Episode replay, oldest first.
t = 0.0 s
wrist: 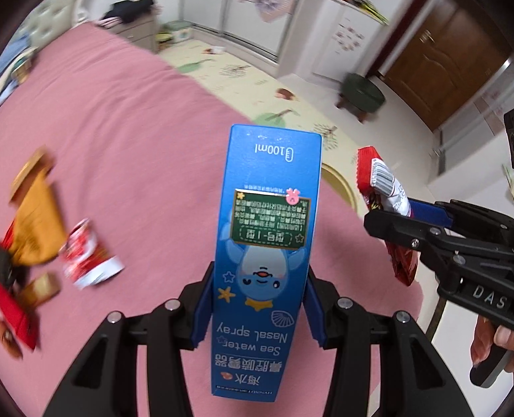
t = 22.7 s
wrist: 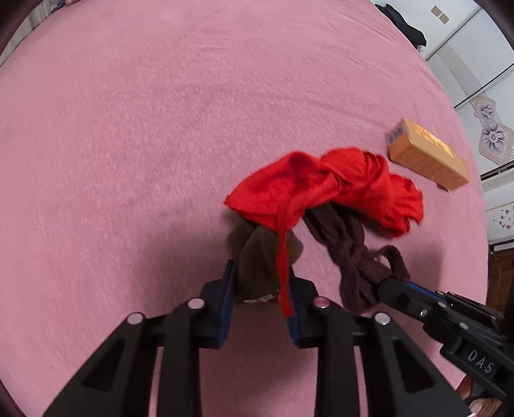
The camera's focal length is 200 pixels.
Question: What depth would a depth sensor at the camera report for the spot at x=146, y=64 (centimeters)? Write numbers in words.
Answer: Thirteen centimetres

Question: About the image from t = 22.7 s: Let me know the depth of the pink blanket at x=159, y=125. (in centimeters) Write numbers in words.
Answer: Twelve centimetres

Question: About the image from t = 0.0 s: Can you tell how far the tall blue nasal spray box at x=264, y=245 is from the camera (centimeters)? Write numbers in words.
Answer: Nine centimetres

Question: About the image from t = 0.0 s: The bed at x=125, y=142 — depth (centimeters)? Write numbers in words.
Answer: Twenty-five centimetres

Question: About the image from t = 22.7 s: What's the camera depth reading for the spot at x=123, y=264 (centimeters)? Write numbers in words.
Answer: Ten centimetres

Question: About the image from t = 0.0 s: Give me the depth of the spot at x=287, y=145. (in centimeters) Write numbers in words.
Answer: Nine centimetres

